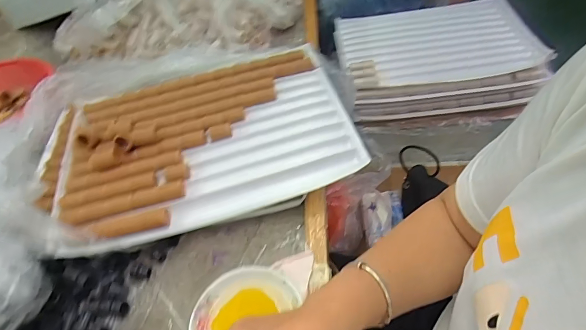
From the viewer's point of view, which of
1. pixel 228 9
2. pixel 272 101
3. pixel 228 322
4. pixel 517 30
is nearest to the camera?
pixel 228 322

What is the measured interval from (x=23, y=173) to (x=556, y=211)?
60.5 centimetres

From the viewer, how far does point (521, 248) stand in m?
0.234

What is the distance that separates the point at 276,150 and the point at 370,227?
0.370 metres

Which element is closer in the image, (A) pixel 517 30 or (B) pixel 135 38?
(B) pixel 135 38

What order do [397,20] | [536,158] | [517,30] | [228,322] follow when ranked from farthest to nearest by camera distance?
[397,20] → [517,30] → [228,322] → [536,158]

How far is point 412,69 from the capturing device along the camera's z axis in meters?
0.866

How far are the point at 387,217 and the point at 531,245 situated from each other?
0.567m

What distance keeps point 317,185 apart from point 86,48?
69.2 cm

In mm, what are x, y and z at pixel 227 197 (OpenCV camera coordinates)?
(-89, 44, 502)

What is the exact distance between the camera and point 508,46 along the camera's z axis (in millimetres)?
871

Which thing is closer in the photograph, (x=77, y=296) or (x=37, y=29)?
(x=77, y=296)

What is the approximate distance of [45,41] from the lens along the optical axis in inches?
41.55

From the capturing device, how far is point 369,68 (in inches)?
34.67

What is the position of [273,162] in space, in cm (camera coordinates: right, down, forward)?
(-2.8, -0.3, 52.5)

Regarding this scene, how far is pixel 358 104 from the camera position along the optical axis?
0.867m

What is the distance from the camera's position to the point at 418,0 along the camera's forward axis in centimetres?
112.5

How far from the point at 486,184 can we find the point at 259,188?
28.6cm

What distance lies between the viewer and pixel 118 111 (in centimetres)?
63.2

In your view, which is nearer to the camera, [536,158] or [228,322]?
[536,158]

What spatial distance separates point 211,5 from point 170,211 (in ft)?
1.650

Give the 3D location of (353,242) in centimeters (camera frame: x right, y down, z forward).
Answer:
(13.8, 17.6, 84.0)

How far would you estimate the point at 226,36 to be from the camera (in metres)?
0.770
